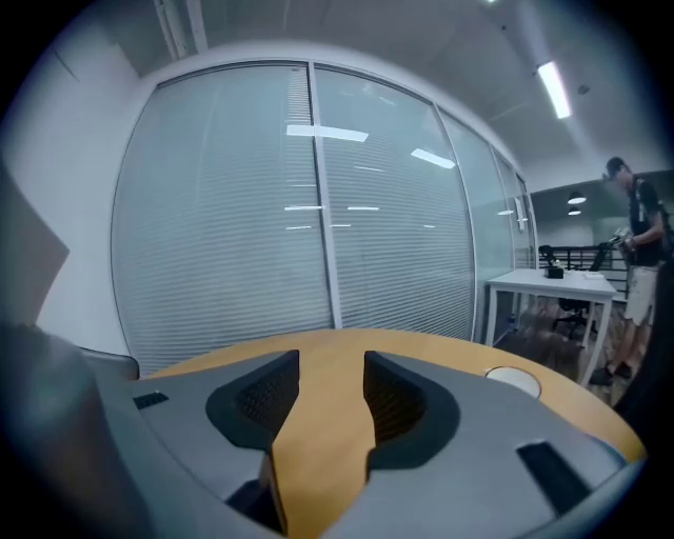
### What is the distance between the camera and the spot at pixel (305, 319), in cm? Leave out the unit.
66.0

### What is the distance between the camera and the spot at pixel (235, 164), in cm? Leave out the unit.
53.6

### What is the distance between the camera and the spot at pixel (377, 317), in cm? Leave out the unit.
75.2

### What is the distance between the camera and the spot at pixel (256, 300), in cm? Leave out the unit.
59.7

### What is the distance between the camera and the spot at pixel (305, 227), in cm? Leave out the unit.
64.2

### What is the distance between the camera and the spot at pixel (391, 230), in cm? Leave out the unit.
75.2

